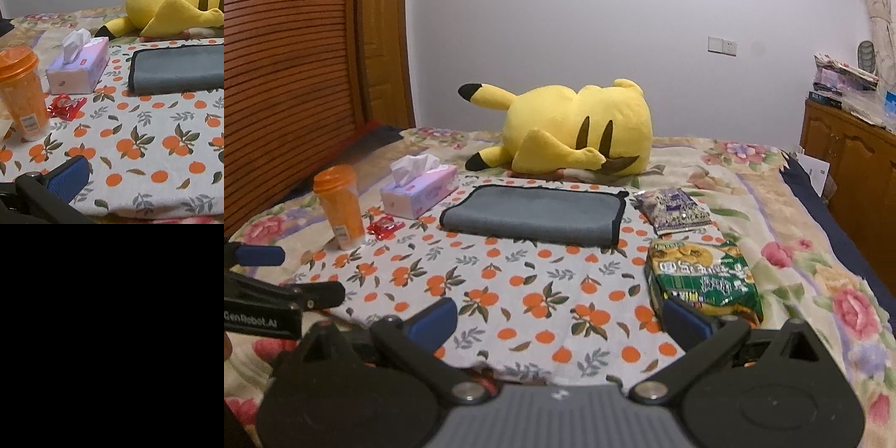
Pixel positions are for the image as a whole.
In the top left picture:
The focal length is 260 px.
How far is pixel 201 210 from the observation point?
26.2cm

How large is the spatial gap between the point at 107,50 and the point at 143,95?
16.9 cm

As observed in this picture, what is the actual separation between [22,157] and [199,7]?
587 millimetres

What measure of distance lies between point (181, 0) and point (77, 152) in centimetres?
44.7

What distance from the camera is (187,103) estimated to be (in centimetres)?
41.6

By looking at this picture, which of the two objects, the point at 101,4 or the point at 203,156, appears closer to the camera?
the point at 203,156

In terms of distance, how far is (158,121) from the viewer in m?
0.391

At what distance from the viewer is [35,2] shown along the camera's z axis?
177.9 cm

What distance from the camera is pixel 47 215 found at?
0.252 ft

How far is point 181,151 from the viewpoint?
334 millimetres

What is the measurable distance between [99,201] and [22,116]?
17.4 cm

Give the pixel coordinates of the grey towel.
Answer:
[205,70]

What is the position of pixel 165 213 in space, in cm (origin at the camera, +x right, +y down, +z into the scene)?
(5.6, 11.5, 27.4)

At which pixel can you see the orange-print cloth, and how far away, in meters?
(172, 135), 0.362 meters

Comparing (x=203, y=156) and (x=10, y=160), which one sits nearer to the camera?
(x=203, y=156)

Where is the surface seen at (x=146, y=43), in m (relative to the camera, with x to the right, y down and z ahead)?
(0.086, -0.178, 0.655)

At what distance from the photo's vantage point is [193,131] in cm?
35.9

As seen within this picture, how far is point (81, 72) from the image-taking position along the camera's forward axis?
471 mm

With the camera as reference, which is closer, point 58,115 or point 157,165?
point 157,165
